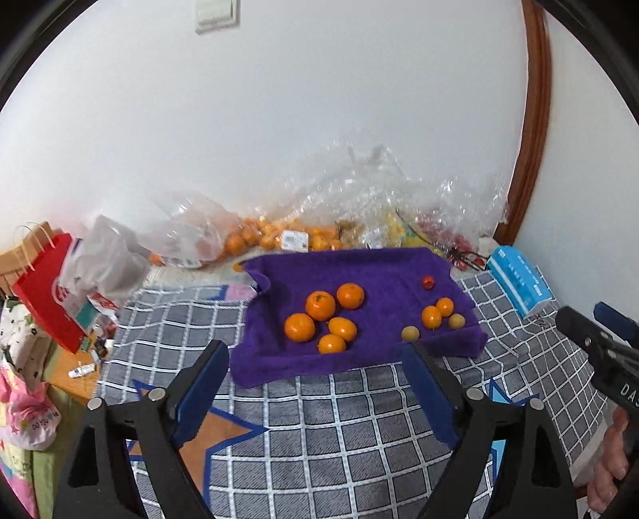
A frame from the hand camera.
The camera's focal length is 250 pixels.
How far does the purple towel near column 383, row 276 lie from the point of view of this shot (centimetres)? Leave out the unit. 44.1
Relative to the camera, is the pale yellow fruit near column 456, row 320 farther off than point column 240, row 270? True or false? False
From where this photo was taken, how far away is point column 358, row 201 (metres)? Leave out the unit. 0.479
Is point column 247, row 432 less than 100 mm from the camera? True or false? False
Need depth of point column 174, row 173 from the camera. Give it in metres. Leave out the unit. 0.438
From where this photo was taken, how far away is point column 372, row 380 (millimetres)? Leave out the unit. 293
